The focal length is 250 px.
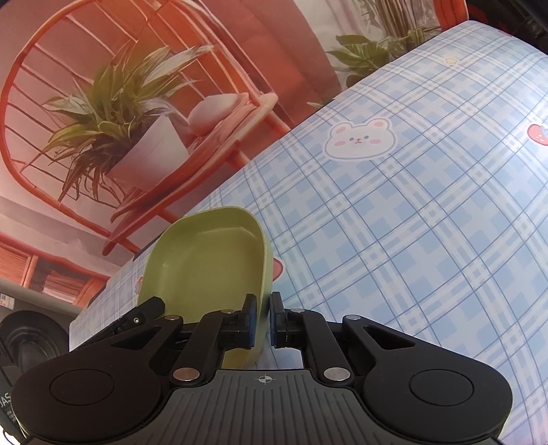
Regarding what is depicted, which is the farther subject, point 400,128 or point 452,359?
point 400,128

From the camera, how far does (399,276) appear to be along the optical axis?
0.152 m

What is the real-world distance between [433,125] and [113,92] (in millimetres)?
391

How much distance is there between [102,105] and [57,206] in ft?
0.723

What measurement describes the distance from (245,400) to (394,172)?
19.1 centimetres

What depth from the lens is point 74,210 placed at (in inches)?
15.31

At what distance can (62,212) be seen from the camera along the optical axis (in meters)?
0.378

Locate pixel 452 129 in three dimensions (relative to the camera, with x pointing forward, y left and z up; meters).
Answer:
(0.159, -0.160, 0.094)

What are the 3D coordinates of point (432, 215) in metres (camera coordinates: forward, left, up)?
(0.152, -0.118, 0.017)

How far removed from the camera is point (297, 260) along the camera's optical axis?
200 mm

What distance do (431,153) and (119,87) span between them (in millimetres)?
383

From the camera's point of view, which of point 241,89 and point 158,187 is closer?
point 241,89

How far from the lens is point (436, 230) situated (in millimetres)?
147

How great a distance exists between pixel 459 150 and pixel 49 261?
732mm

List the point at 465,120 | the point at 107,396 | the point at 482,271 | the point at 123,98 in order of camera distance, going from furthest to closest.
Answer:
the point at 123,98 > the point at 465,120 > the point at 482,271 > the point at 107,396

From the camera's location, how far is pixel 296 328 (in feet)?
0.304

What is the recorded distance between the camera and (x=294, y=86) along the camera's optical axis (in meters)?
0.380

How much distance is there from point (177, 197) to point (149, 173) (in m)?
0.075

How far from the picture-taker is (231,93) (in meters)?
0.352

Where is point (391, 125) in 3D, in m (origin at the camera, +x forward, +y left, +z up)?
(0.195, -0.115, 0.104)

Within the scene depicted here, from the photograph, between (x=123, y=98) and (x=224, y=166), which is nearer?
(x=123, y=98)

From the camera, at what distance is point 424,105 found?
0.181 metres

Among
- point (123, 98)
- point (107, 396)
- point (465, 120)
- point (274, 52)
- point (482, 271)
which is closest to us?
point (107, 396)
